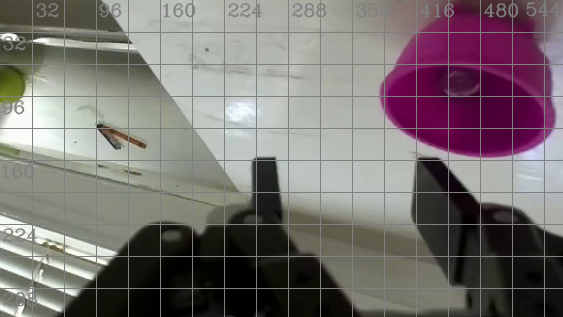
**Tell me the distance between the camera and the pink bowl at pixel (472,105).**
Maybe 0.230 meters.

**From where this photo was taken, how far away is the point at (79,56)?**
Around 0.756 meters.

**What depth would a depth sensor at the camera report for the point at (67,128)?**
About 1.052 meters.

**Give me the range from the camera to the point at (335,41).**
About 0.238 meters.

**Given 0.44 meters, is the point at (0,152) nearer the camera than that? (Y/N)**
N.

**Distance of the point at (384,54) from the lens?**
I'd estimate 0.235 meters.

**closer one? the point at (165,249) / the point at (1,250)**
The point at (165,249) is nearer the lens.

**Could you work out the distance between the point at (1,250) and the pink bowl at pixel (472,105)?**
~0.504 meters

